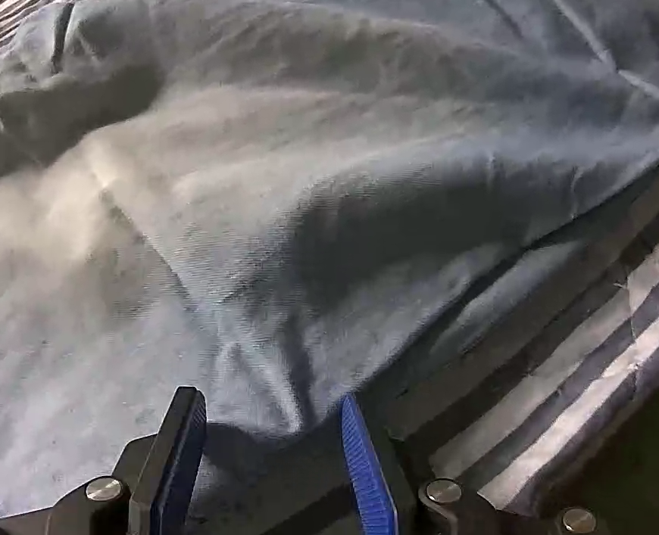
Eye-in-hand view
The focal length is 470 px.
distance camera to the surface at 30,246 (centimetres): 16.7
the surface at 632,533 vs the surface at 648,381 farther: surface at 648,381
the surface at 548,173 distance from lens (centimetres): 17.7
